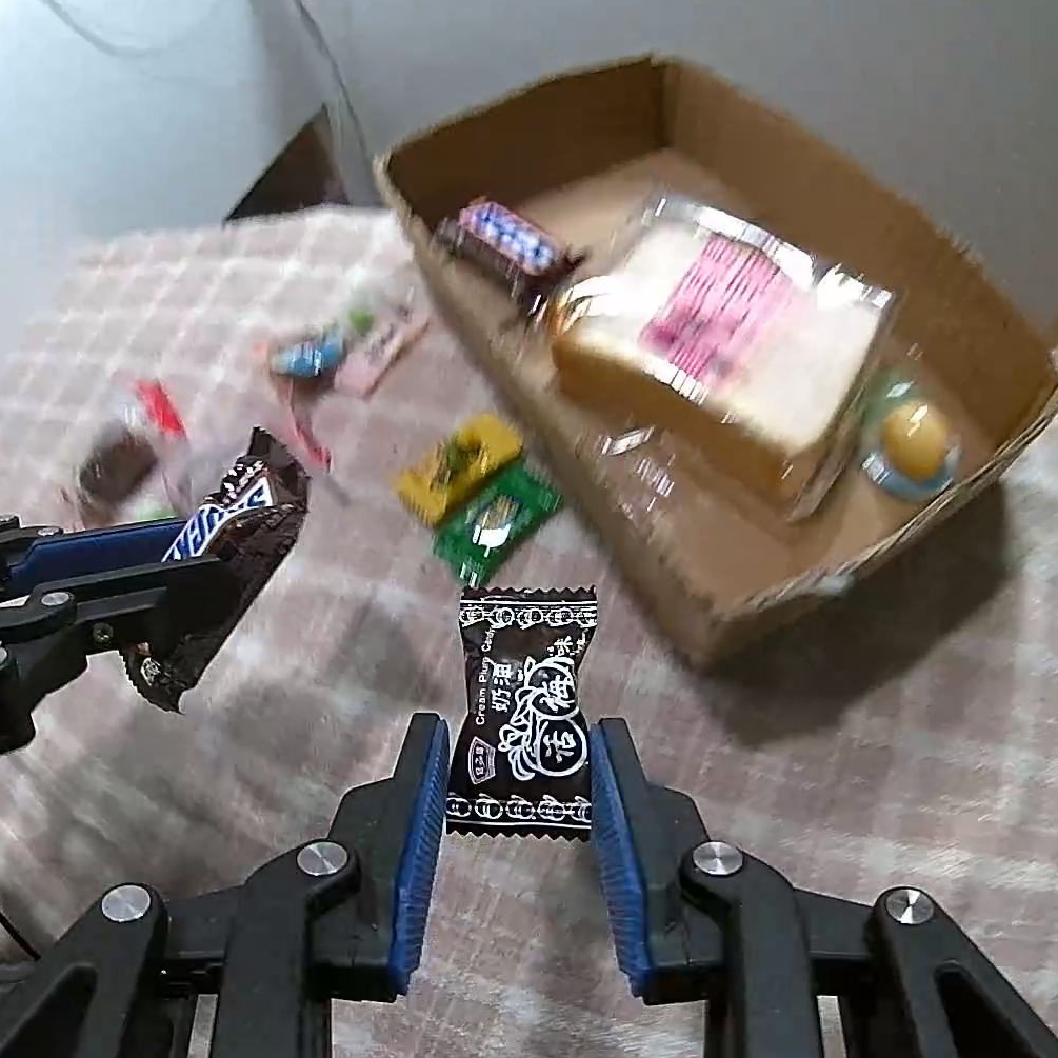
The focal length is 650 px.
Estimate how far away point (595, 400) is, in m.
0.24
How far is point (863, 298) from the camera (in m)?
0.20
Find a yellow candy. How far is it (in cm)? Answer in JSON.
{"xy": [913, 435], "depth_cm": 19.4}
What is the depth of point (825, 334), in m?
0.19
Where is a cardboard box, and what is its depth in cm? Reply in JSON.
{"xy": [573, 150], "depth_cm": 29.1}
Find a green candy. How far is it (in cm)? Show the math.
Pixel: (515, 501)
Opposite edges: (452, 566), (538, 478)
Size in the image = sqrt((538 - 452)^2 + (566 - 478)^2) = 123 px
Physical size ≈ 4.6 cm
Distance = focal length * physical size / size in the image = 650 * 4.6 / 123 = 24.3 cm
